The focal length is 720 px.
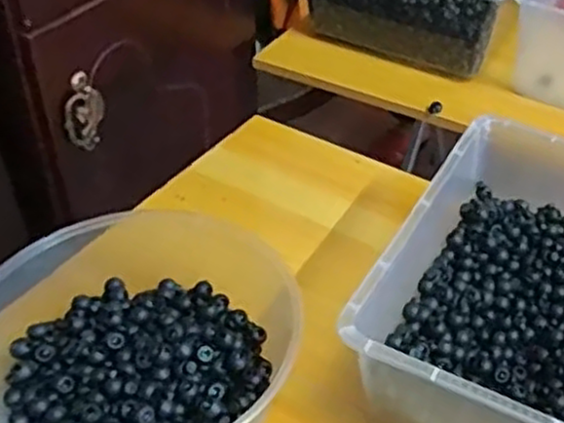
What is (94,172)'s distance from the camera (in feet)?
2.73

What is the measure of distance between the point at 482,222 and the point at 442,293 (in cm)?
8.8

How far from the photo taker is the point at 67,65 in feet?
2.43

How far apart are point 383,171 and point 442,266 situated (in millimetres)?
206

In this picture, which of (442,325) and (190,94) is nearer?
(442,325)

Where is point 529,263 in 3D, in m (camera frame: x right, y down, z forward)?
(0.219, 0.047, 0.612)

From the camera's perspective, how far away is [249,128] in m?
0.84

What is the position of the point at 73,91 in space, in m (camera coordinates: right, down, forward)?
(-0.205, -0.121, 0.755)

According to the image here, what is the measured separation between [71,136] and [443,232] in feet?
1.31

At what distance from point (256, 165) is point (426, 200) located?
0.963 ft

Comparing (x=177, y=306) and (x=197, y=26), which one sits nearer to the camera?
(x=177, y=306)

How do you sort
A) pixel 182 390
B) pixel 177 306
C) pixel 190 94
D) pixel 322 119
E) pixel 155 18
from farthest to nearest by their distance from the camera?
pixel 322 119 → pixel 190 94 → pixel 155 18 → pixel 177 306 → pixel 182 390

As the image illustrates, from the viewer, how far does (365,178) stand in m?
0.79

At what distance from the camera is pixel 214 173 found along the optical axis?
30.89 inches

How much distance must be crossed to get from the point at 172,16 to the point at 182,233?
336 millimetres

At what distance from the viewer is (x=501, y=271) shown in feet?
2.05

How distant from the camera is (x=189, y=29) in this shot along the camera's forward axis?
0.89 meters

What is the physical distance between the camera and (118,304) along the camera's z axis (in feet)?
1.99

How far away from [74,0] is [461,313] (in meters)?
0.46

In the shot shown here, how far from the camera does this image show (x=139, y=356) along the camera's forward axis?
567 mm

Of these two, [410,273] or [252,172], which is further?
[252,172]

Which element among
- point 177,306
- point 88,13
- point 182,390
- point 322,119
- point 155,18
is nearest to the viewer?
point 182,390

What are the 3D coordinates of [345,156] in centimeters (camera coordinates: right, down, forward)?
(7.3, -6.3, 81.6)
